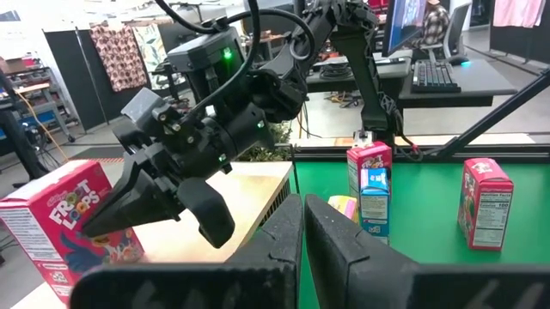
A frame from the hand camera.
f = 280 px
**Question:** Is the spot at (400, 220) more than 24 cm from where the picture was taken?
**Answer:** yes

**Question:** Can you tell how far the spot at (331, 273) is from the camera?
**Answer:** 7 cm

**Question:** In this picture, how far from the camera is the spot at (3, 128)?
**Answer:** 273 cm

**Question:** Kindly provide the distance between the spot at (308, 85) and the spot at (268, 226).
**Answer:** 117 cm

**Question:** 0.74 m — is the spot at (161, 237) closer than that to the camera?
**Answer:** yes

